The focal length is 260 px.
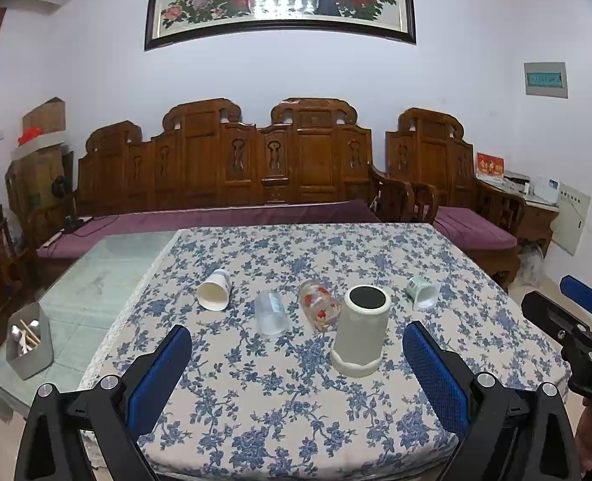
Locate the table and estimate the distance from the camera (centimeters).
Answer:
(298, 452), 25.9 centimeters

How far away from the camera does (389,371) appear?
37.9cm

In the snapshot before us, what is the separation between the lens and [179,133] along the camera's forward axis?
1455 mm

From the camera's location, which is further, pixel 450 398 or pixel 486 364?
pixel 486 364

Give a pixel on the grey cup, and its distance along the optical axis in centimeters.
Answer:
[361,331], 33.7 centimeters

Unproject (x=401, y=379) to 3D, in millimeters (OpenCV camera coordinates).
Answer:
(172, 225, 360)

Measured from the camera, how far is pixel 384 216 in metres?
1.288

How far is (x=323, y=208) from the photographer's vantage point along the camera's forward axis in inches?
57.01

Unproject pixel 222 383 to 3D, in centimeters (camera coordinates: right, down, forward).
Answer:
(-11.8, 22.4, 36.1)

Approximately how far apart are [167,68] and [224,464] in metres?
1.926

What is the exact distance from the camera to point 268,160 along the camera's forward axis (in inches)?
59.78

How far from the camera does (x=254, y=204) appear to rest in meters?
1.563

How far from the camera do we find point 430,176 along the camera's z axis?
1561 mm

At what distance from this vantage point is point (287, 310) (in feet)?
1.746

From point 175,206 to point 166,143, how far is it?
418mm

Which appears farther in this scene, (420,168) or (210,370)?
(420,168)

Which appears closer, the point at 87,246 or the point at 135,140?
the point at 87,246

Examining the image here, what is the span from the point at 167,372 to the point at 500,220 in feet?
5.795

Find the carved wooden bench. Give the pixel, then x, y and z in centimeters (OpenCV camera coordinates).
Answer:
(264,161), at (-18.6, -47.3, 151.7)

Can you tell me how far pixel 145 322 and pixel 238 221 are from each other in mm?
883
